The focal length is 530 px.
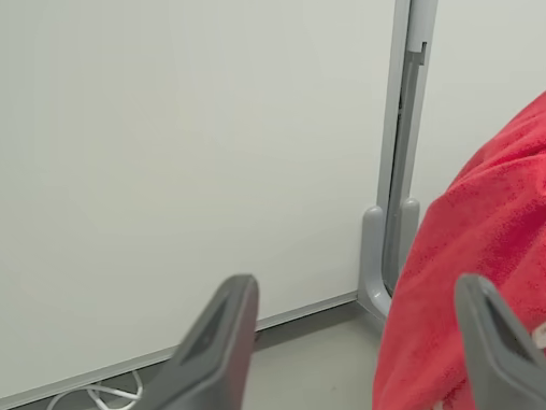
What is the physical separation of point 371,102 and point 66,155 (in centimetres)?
41.9

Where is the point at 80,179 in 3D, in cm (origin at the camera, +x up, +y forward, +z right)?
(2.8, 67.0, -22.1)

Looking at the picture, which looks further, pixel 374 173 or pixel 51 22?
pixel 374 173

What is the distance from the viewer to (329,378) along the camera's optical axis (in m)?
0.846

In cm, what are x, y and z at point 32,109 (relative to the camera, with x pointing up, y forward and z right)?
(10.0, 62.5, -25.2)

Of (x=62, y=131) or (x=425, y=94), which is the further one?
(x=425, y=94)

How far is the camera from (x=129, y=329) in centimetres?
77.2

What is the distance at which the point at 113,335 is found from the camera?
2.507 feet

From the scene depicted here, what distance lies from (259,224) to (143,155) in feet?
0.638

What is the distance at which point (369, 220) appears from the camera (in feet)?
2.896

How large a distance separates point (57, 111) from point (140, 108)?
8.7cm

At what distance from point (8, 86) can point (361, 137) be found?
457mm

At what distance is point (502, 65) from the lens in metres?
0.862

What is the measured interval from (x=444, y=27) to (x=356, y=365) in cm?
56.5

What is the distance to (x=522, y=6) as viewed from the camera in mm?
832

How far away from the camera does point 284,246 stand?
832 mm

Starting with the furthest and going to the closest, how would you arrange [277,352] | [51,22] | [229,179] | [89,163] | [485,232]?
[277,352], [229,179], [89,163], [51,22], [485,232]

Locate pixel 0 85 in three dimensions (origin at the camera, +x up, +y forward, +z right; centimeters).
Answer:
(12.0, 60.5, -27.4)

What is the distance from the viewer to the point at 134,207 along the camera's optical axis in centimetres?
71.1

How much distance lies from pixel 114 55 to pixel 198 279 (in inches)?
12.49

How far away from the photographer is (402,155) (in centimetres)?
86.6

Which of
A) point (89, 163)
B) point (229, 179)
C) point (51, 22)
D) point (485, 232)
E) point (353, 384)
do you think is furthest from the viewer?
point (353, 384)

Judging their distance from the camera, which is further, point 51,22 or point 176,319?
point 176,319
